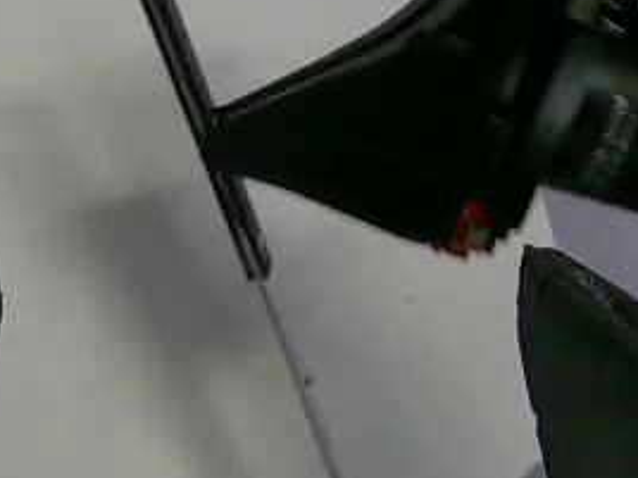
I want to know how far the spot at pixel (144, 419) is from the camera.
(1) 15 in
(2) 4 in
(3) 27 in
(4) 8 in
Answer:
1
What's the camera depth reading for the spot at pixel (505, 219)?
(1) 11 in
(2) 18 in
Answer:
1
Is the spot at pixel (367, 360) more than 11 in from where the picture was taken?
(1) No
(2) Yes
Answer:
2
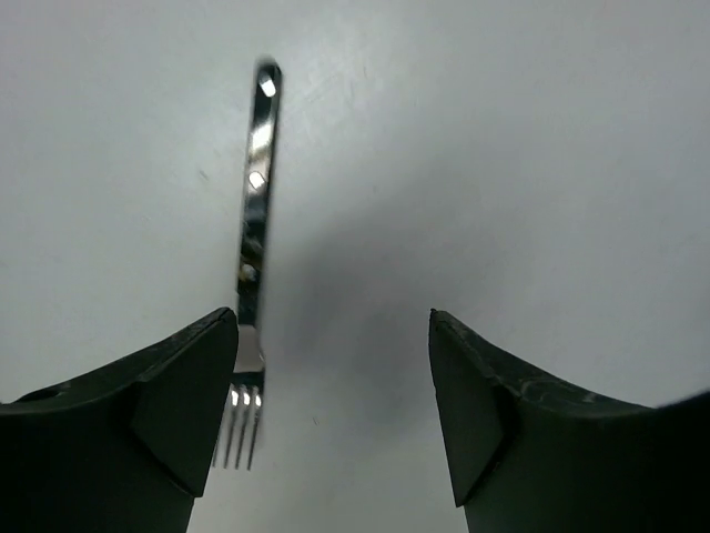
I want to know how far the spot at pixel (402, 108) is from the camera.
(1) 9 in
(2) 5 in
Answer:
1
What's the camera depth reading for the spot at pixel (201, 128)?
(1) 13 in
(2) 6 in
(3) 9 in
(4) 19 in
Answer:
3
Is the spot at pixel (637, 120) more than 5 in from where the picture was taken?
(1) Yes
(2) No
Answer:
1
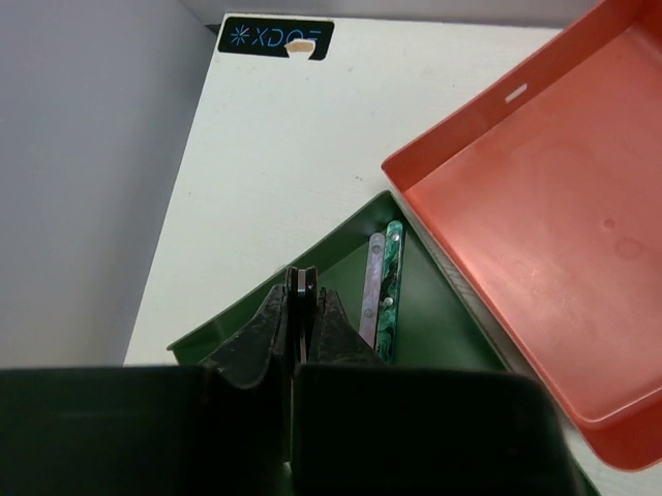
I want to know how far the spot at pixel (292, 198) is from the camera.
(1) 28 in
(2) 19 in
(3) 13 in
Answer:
3
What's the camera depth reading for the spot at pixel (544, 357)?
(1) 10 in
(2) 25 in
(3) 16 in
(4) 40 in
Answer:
1
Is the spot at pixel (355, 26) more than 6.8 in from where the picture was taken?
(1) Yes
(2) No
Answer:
1
